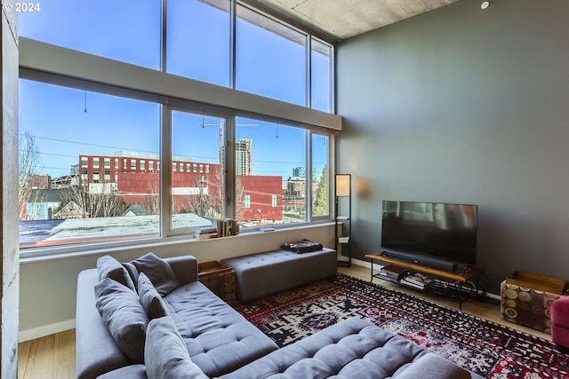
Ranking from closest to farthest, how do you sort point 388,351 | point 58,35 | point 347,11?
point 388,351, point 58,35, point 347,11

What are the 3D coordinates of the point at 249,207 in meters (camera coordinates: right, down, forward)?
(-0.52, 0.26, 4.17)

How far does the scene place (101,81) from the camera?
9.34ft

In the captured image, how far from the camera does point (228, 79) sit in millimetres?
3902

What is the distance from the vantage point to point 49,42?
2.65 m

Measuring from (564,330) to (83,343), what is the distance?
3.41 metres

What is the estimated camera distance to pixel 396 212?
386 centimetres

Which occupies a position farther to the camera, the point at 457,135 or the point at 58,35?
the point at 457,135

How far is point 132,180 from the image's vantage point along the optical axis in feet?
10.4

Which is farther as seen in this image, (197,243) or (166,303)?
(197,243)

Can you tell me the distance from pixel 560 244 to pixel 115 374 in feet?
13.2

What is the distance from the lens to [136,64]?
3098 millimetres

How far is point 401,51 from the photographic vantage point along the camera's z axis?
4.26 meters

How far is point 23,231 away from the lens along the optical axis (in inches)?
103

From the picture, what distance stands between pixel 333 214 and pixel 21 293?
13.8 feet

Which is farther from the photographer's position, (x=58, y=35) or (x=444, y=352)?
(x=58, y=35)

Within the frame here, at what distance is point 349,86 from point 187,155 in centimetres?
310

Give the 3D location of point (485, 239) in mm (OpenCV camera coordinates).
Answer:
(2468, 610, 3436)

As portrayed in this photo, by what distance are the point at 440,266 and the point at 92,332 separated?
11.2ft

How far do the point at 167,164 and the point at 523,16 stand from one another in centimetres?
445

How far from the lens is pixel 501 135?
10.9ft

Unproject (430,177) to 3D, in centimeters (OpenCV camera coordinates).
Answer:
(205, -17, 393)

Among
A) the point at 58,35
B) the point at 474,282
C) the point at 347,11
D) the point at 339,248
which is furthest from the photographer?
the point at 339,248
